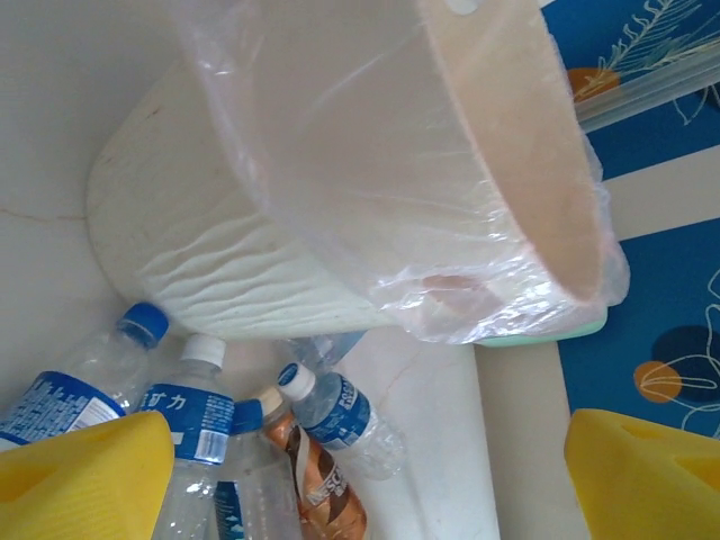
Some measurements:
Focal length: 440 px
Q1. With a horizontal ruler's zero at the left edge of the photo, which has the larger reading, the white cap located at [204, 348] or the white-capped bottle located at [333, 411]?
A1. the white-capped bottle

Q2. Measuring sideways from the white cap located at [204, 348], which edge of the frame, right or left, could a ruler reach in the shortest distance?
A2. left

